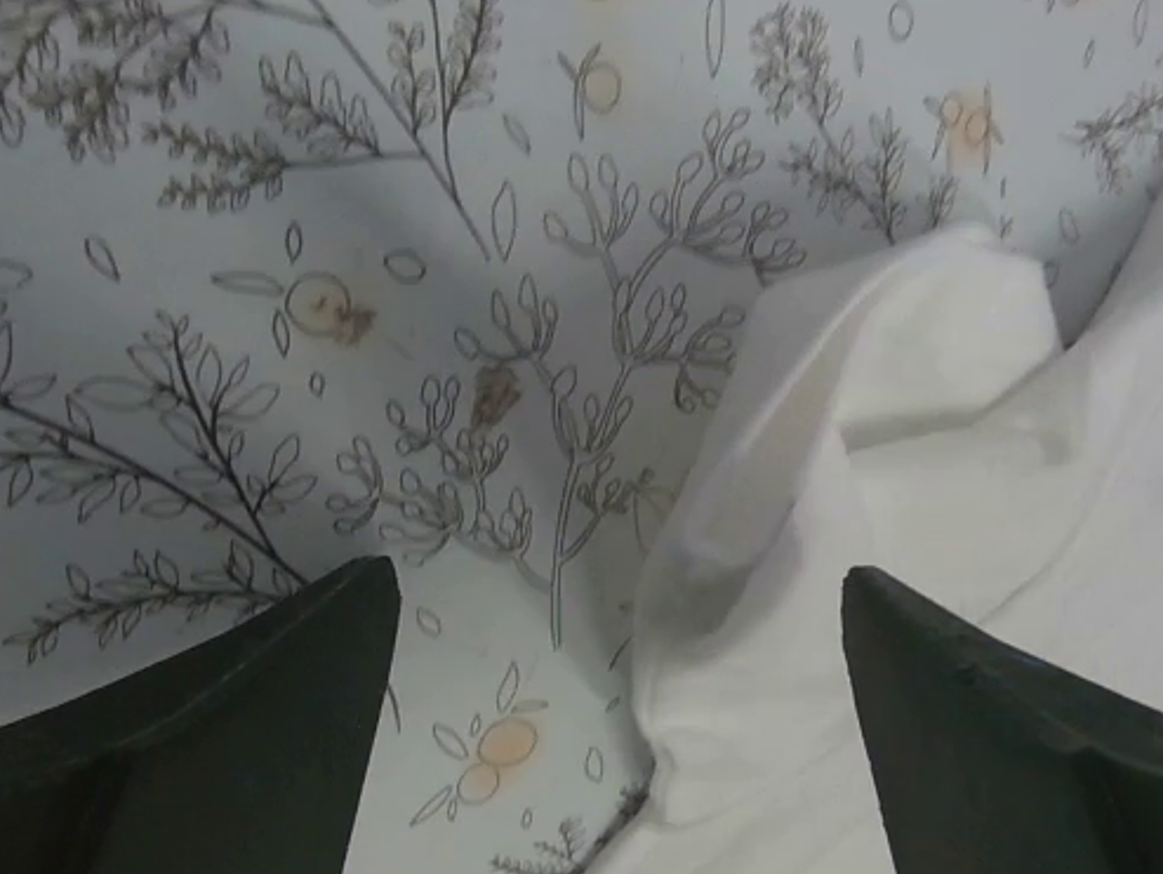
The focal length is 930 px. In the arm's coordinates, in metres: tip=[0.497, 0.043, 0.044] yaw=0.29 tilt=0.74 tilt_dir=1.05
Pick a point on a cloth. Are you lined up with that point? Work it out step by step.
Cloth: pixel (1126, 500)
Where the gripper would land if it went straight down: (546, 531)
Offset right in the picture ≈ 0.192 m
Offset up in the picture ≈ -0.039 m, after correcting for the viewing angle (in raw pixels, the point is above the landing spot)
Picture right, in the arm's axes = (cos(yaw), sin(yaw)) = (cos(0.29), sin(0.29)) = (0.958, 0.286)
Picture up, in the arm's axes = (-sin(yaw), cos(yaw)) = (-0.286, 0.958)
Move = offset right × picture right + offset up × picture up = 0.192 × (0.958, 0.286) + (-0.039) × (-0.286, 0.958) = (0.195, 0.018) m
Target = tip + move = (0.497, 0.043) + (0.195, 0.018) = (0.692, 0.061) m
Distance to move = √(0.195² + 0.018²) = 0.196 m
Lined up (within 0.02 m)? 0.196 ≥ 0.02, so no
